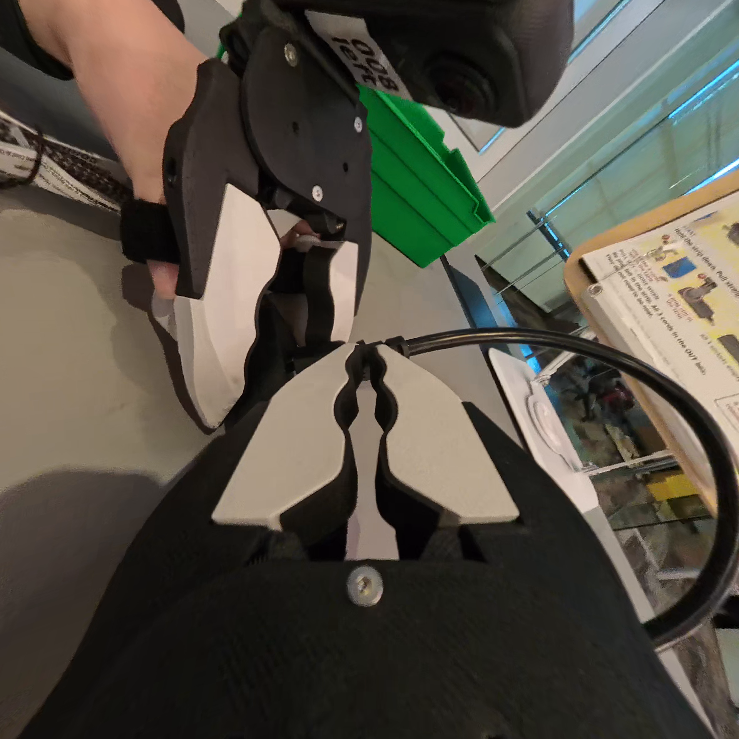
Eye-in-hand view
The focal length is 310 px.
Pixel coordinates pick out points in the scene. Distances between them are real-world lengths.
The distance of the spot at (587,351) from the spot at (695,185) is about 602 centimeters.
As for the spot at (587,351) and the spot at (435,432), the farther away is the spot at (587,351).
From the viewpoint of this photo, the spot at (567,509) is 7 centimeters away.
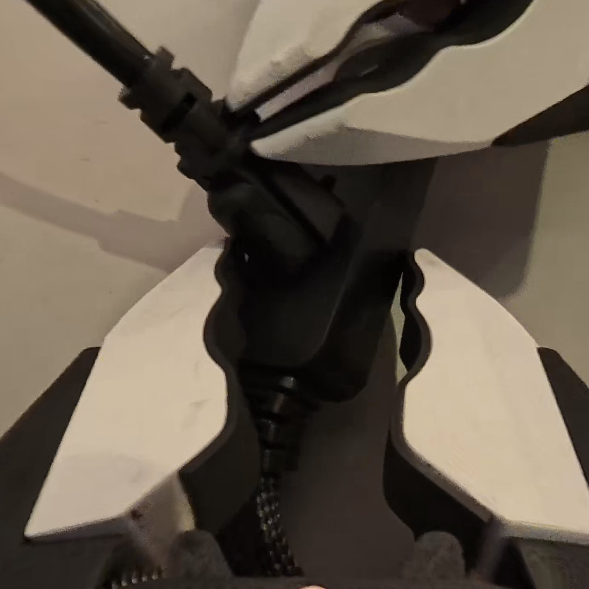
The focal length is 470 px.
The distance of the spot at (98,181) from the spot at (444,368) is about 12 centimeters.
As for the spot at (124,372) and the spot at (159,158), the farther away is the spot at (159,158).
From the viewpoint of this photo, the spot at (98,181) is 15 centimeters away.
